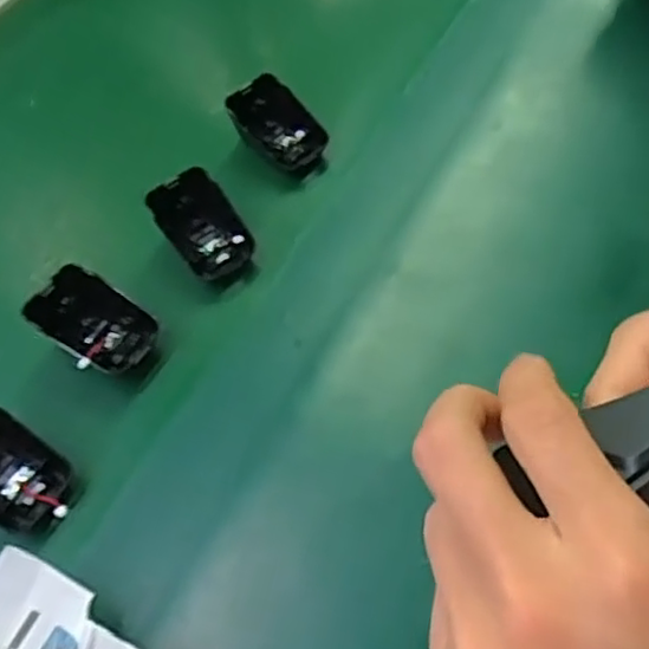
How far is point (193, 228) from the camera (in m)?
0.449
